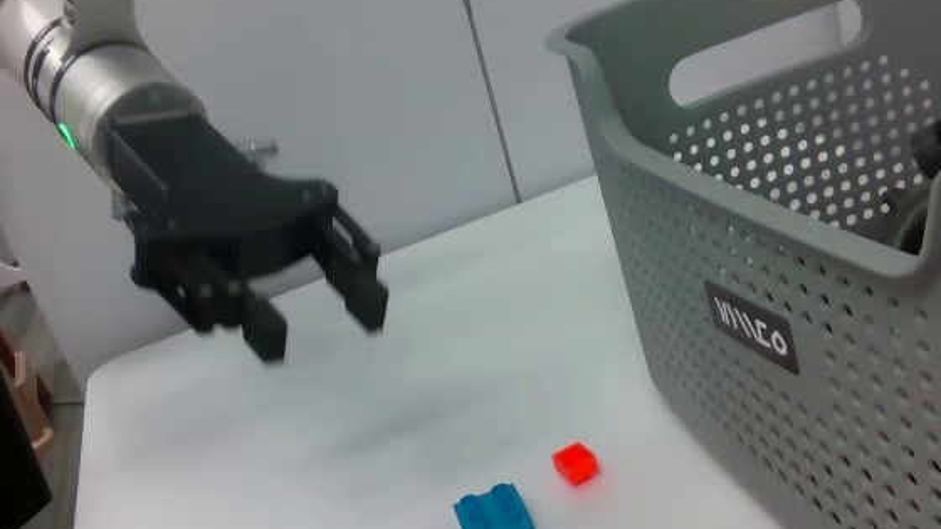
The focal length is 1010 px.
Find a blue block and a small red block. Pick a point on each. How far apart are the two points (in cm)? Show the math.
Blue block: at (493, 518), depth ~ 47.7 cm
Small red block: at (575, 464), depth ~ 49.0 cm
Difference in the image plane ~ 4.7 cm
Depth difference = 49.0 - 47.7 = 1.3 cm
Total distance = sqrt(difference in the image plane**2 + depth difference**2) = sqrt(4.7**2 + 1.3**2) = 4.9 cm
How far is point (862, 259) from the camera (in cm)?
28.4
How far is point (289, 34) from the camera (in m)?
0.796
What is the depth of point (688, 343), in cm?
44.6
